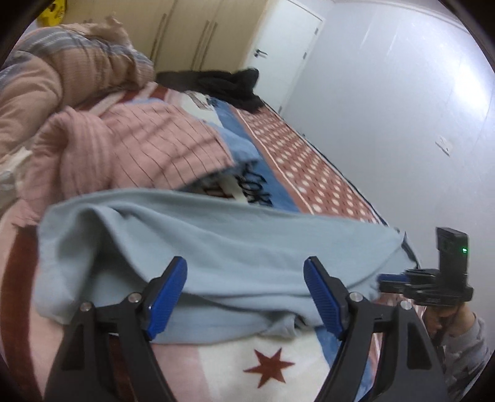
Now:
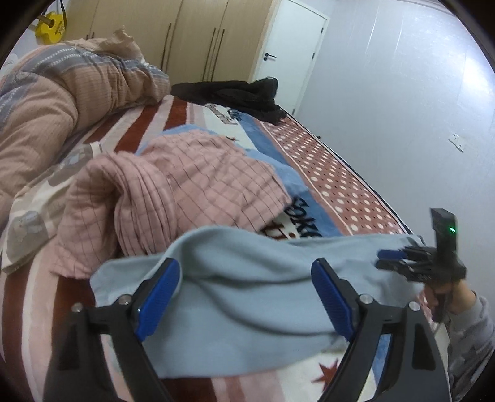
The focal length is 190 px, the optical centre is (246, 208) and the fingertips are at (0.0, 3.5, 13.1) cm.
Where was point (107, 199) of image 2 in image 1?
[60, 149]
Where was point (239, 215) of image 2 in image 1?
[168, 164]
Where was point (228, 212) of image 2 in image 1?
[157, 161]
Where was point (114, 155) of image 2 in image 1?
[70, 108]
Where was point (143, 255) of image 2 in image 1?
[75, 196]
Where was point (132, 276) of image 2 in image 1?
[67, 219]
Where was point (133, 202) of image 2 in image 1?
[75, 145]
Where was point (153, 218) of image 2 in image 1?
[88, 160]
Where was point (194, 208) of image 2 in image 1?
[128, 157]
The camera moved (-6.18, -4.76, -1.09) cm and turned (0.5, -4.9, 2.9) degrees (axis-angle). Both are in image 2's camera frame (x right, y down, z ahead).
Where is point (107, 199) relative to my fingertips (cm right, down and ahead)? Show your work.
In image 1: (60, 149)
Lens distortion: too large to triangulate
Depth ~ 16.2 cm
Right of the camera ~ -14.7 cm
Down from the camera ~ -1.0 cm
From the fingertips = (right, down, depth) - fingertips = (-14.7, -1.0, 16.2) - (0.0, 3.5, 13.1) = (-14.7, -4.5, 3.1) cm
Would the fingertips close on that exact spot? no
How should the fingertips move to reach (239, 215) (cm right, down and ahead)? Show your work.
In image 1: (168, 164)
Lens distortion: too large to triangulate
Depth ~ 20.4 cm
Right of the camera = (x - centre x) * depth / focal length = (239 - 246) * 20.4 / 190 = -0.8 cm
Down from the camera = (y - centre y) * depth / focal length = (215 - 208) * 20.4 / 190 = 0.8 cm
From the fingertips = (right, down, depth) - fingertips = (-0.8, 0.8, 20.4) - (0.0, 3.5, 13.1) = (-0.8, -2.7, 7.3) cm
Would the fingertips close on that exact spot? no
